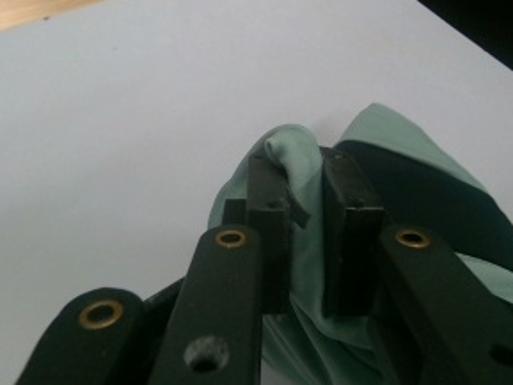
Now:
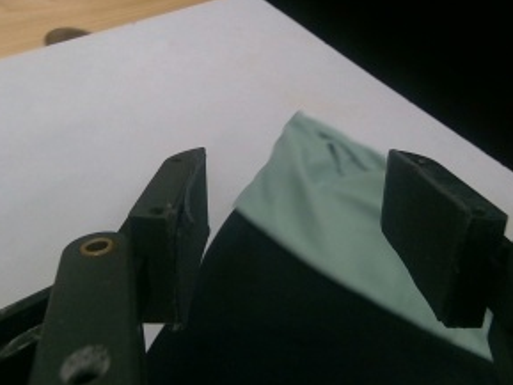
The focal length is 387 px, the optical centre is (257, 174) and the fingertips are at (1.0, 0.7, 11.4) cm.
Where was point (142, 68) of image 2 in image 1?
[238, 7]
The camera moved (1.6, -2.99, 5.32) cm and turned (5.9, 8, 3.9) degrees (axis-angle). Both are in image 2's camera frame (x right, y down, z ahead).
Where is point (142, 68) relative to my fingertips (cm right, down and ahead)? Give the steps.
In image 1: (238, 7)
Lens distortion: small
Without the rotation = (238, 7) rotated by (-5.9, -8, -3.9) degrees = (175, 53)
Disparity in x = 175 - 142 = 33 px
Pixels from centre = 175 - 257 = -82 px
Depth = (focal length * move right - pixels from centre * move ahead) / disparity = (387 * 1.6 - (-82) * 5.32) / 33 = (619.2 - (-436.24)) / 33 = 1055.44 / 33 = 32.0 cm
Right of the camera = (x - centre x) * depth / focal length = (142 - 257) * 32.0 / 387 = -9.5 cm
Down from the camera = (y - centre y) * depth / focal length = (68 - 174) * 32.0 / 387 = -8.8 cm
From the fingertips = (right, down, depth) - fingertips = (-9.5, -8.8, 32.0) - (1.0, 0.7, 11.4) = (-10.5, -9.5, 20.6) cm
Between the fingers? no
